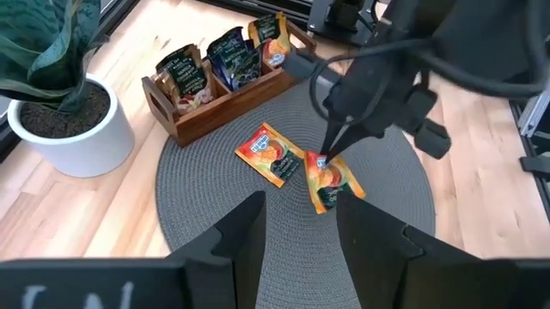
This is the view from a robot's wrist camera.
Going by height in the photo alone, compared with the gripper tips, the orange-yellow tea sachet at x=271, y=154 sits higher.
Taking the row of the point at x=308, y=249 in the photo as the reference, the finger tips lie above it.
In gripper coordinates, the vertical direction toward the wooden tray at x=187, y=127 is down.
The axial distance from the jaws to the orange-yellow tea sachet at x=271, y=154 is 25.5 cm.
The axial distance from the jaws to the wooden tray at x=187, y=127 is 23.0 cm.
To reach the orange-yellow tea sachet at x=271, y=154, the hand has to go left.
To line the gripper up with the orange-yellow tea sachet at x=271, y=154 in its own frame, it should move 1.8 cm to the left and 6.9 cm down.
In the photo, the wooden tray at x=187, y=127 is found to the left of the gripper.
